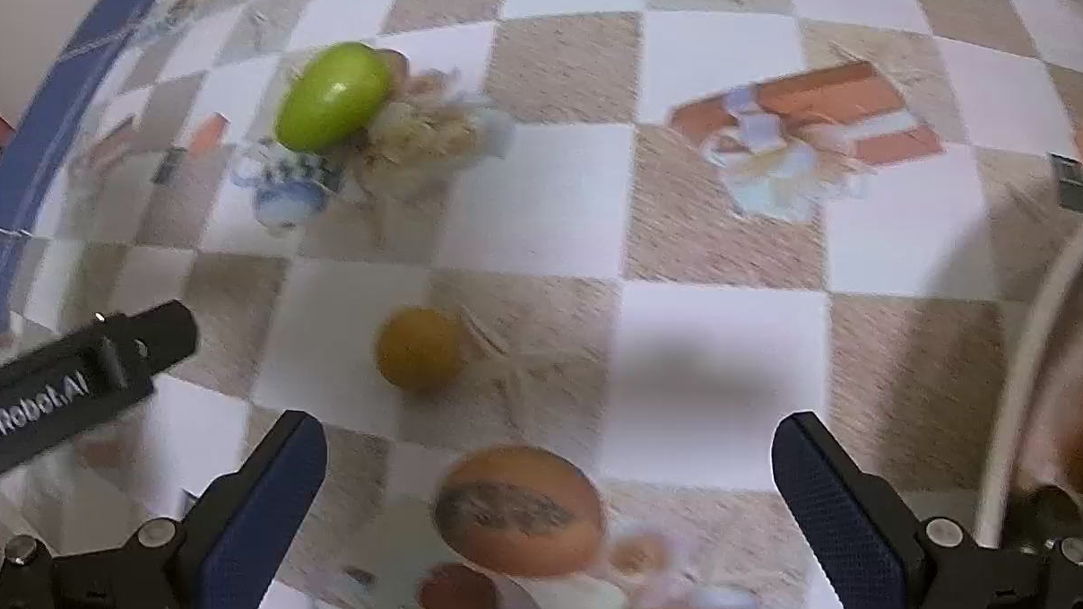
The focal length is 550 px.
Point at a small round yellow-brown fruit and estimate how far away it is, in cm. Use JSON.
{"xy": [420, 343], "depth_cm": 15.9}
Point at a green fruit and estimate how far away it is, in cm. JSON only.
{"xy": [346, 83], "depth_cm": 20.5}
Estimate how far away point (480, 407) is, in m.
0.167
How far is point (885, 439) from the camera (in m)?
0.133
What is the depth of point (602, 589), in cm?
13.6
